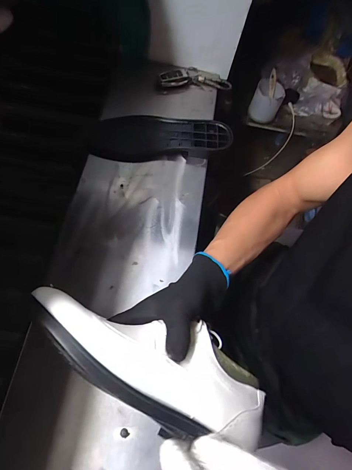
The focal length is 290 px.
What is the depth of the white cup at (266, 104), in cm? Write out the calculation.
Endpoints: (277, 81), (259, 123)
Actual span ≈ 14.4 cm
Span in the image = √((277 − 259)² + (123 − 81)²) = 46 px
Distance from the camera = focal length × actual span ÷ span in the image = 290 × 14.4 ÷ 46 = 90.8 cm
